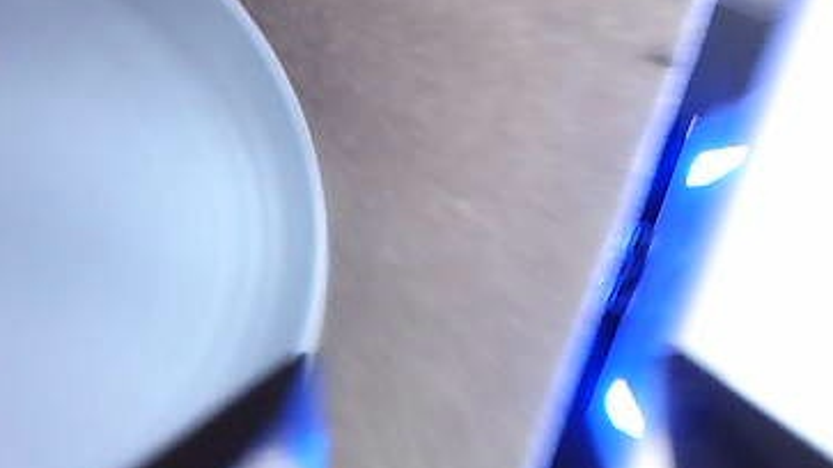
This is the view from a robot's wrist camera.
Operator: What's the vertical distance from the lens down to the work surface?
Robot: roughly 28.5 centimetres
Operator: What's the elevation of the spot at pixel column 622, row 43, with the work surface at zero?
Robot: roughly 0.0 centimetres
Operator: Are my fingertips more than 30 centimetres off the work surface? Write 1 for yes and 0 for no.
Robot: 0
